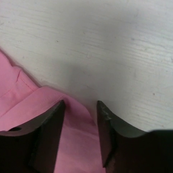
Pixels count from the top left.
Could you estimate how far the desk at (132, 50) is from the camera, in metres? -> The depth is 0.12 metres.
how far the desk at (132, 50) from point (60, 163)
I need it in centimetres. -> Looks like 15 centimetres.
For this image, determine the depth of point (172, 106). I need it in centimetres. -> Roughly 13 centimetres from the viewpoint.
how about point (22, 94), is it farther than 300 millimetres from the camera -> no
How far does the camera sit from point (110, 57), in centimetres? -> About 13 centimetres from the camera.
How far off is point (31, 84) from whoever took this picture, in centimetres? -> I'd estimate 15 centimetres.
